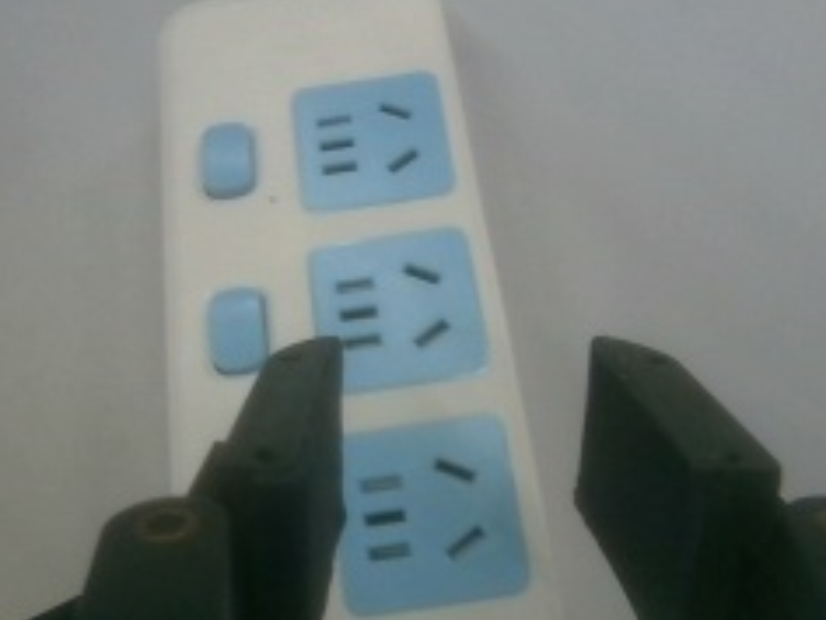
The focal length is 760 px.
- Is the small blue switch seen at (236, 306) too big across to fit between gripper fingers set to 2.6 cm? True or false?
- false
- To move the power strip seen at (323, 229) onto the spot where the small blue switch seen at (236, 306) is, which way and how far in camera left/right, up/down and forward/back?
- 1.8 cm to the left, 1.7 cm down, 0.6 cm back
